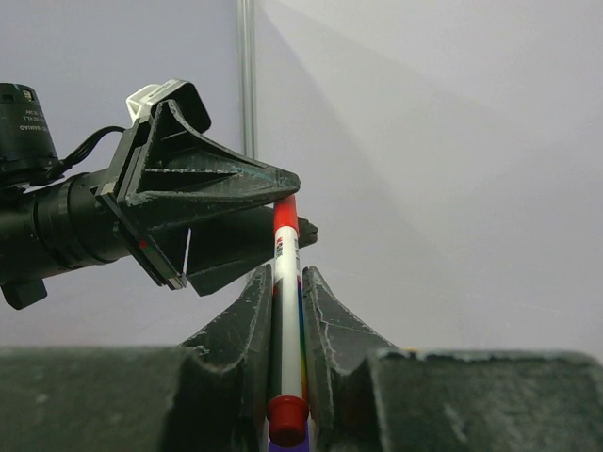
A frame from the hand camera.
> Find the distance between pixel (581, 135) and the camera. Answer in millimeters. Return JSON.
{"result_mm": 624}
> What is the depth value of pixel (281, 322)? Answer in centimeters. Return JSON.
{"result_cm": 11.6}
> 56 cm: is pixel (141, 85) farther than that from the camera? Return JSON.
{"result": true}
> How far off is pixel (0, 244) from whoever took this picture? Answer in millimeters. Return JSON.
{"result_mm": 237}
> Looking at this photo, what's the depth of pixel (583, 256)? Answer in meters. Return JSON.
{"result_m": 0.640}
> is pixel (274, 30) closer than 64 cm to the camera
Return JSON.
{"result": false}
